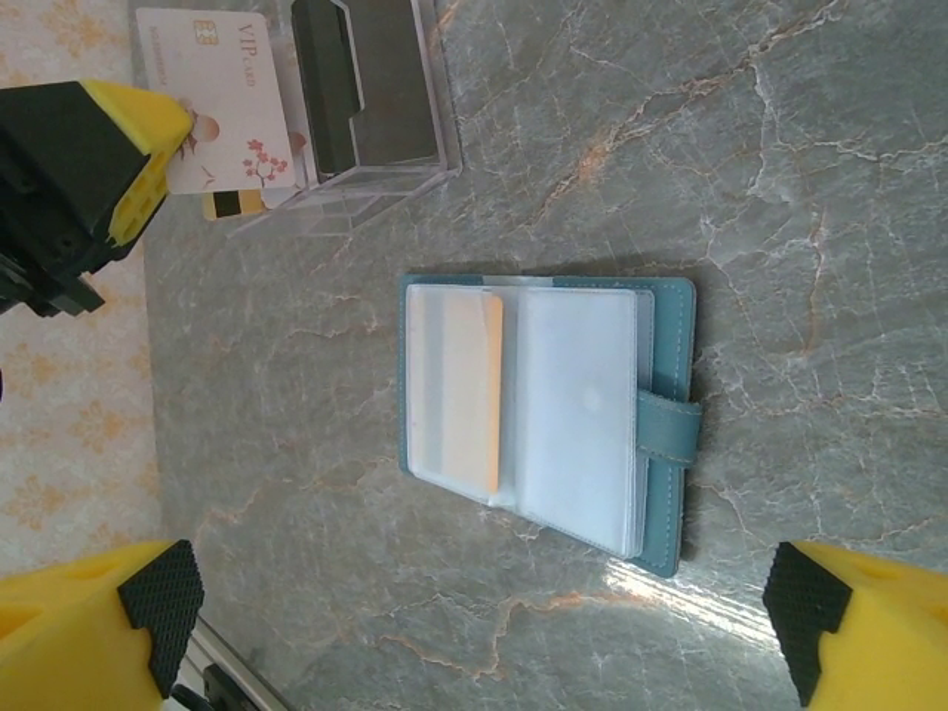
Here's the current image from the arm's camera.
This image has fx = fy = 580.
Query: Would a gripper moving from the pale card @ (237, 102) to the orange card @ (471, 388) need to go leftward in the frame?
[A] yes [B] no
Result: [B] no
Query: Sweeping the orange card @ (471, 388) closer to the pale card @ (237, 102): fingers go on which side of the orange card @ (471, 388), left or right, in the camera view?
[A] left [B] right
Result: [B] right
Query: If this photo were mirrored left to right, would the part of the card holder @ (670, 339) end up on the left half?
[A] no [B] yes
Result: [B] yes
